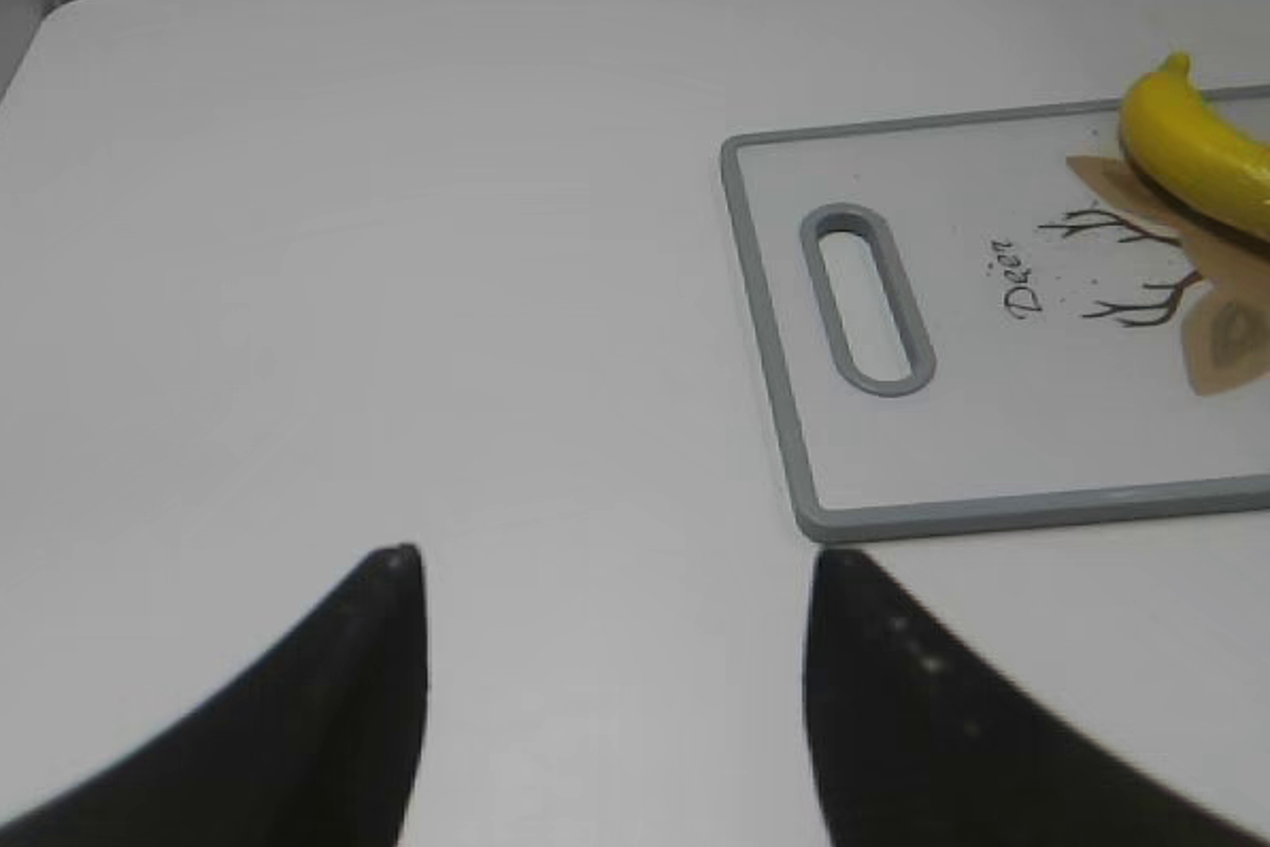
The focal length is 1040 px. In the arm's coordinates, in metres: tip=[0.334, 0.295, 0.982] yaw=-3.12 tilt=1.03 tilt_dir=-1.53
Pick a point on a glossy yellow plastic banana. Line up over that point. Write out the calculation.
Glossy yellow plastic banana: at (1207, 152)
Going straight down, the gripper lands: below the picture
Error right in the picture ~ 0.246 m
Error up in the picture ~ 0.295 m
Picture right, in the arm's axes = (cos(yaw), sin(yaw)) = (cos(-3.12), sin(-3.12)) = (-1.000, -0.022)
Picture up, in the arm's axes = (-sin(yaw), cos(yaw)) = (0.022, -1.000)
Move = error right * picture right + error up * picture up = 0.246 * (-1.000, -0.022) + 0.295 * (0.022, -1.000) = (-0.240, -0.300) m
Goal = tip + move = (0.334, 0.295) + (-0.240, -0.300) = (0.094, -0.005) m
Length of the move = sqrt((-0.240)**2 + (-0.300)**2) = 0.384 m
Lined up before the move (within 0.02 m)? 0.384 >= 0.02, so no
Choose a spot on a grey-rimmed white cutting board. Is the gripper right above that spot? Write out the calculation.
Grey-rimmed white cutting board: at (845, 509)
Going straight down, the gripper lands: below the picture
Error right in the picture ~ 0.080 m
Error up in the picture ~ 0.142 m
Picture right, in the arm's axes = (cos(yaw), sin(yaw)) = (cos(-3.12), sin(-3.12)) = (-1.000, -0.022)
Picture up, in the arm's axes = (-sin(yaw), cos(yaw)) = (0.022, -1.000)
Move = error right * picture right + error up * picture up = 0.080 * (-1.000, -0.022) + 0.142 * (0.022, -1.000) = (-0.077, -0.144) m
Goal = tip + move = (0.334, 0.295) + (-0.077, -0.144) = (0.257, 0.151) m
Length of the move = sqrt((-0.077)**2 + (-0.144)**2) = 0.163 m
Lined up (within 0.02 m)? 0.163 >= 0.02, so no
